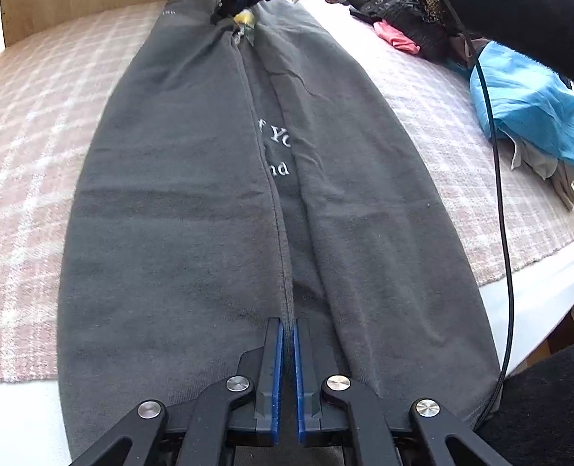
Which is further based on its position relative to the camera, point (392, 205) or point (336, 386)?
point (392, 205)

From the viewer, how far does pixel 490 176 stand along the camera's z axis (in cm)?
21.9

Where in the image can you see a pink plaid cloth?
[4,131]

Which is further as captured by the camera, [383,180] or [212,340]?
[383,180]

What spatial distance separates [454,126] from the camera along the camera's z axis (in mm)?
252

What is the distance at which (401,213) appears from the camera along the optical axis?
0.513 feet

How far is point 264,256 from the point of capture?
0.410ft

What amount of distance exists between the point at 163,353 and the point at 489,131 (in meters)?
0.36

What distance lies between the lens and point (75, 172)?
0.452 feet

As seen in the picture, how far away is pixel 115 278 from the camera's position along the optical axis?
0.11m

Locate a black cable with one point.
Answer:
[501, 214]

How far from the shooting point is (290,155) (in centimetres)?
16.7

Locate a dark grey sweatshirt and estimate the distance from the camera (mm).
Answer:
(182, 214), 129 mm

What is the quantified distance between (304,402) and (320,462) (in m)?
0.05

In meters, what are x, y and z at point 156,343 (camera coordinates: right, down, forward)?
(-0.051, 0.042, 0.098)

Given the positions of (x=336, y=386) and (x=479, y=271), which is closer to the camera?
(x=336, y=386)

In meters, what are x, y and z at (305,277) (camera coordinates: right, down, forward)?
(0.008, 0.020, 0.129)

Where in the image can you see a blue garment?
[540,117]

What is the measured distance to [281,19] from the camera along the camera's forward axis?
0.29m

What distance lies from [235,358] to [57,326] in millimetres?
82

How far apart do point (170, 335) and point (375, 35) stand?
49.2 centimetres
